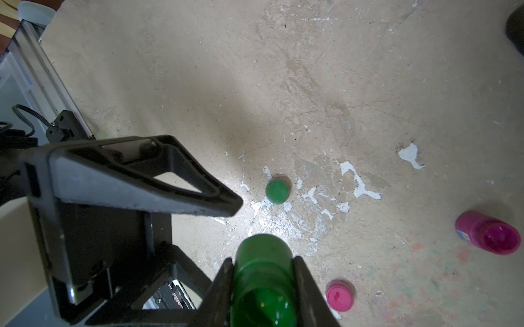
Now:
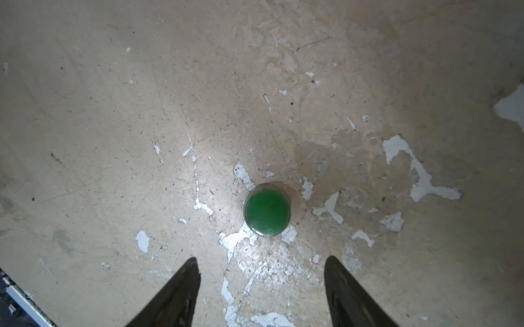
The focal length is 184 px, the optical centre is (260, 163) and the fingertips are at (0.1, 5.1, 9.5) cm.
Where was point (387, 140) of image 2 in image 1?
[342, 163]
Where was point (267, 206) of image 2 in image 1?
[277, 188]
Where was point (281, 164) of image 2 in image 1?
[287, 169]
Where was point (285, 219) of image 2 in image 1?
[285, 196]
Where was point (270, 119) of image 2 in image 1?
[284, 145]
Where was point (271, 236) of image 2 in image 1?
[278, 206]
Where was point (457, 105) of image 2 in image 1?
[379, 150]
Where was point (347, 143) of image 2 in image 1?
[321, 162]
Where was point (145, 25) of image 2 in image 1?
[230, 95]
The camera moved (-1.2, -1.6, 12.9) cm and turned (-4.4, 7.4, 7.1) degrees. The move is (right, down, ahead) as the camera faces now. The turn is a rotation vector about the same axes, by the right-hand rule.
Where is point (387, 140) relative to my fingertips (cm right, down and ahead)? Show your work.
Same point in image 1: (342, 163)
Lens distortion: small
With the camera's turn undone = (342, 163) rotated by (4.4, -7.4, -7.1) degrees = (314, 141)
Shift in x = 314 - 387 = -73 px
Pixels from centre = 314 - 260 = 54 px
Depth = (focal length * move right - pixels from centre * move ahead) / shift = (184 * (-1.2) - 54 * 12.9) / (-73) = (-220.8 - 696.6) / (-73) = -917.4 / (-73) = 12.6 cm
Right of the camera: about 8.7 cm
Down from the camera: about -1.4 cm
From the fingertips = (right, down, depth) - fingertips = (8.7, -1.4, 12.6) - (0.1, 5.1, 9.5) = (8.6, -6.5, 3.1) cm
Between the fingers? no
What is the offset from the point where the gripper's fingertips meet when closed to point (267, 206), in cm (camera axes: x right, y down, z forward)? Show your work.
Same point in image 1: (277, 188)
Lens distortion: small
With the camera's turn undone = (277, 188) rotated by (4.4, -7.4, -7.1) degrees = (255, 173)
Shift in y = 173 - 206 = -33 px
Pixels from centre = 173 - 163 = 10 px
Depth = (focal length * move down - pixels from centre * move ahead) / shift = (184 * (-1.6) - 10 * 12.9) / (-33) = (-294.4 - 129) / (-33) = -423.4 / (-33) = 12.8 cm
Right of the camera: about 0.5 cm
Down from the camera: about 2.8 cm
From the fingertips = (right, down, depth) - fingertips = (0.5, 2.8, 12.8) - (0.1, 5.1, 9.5) = (0.4, -2.3, 3.3) cm
Between the fingers? no
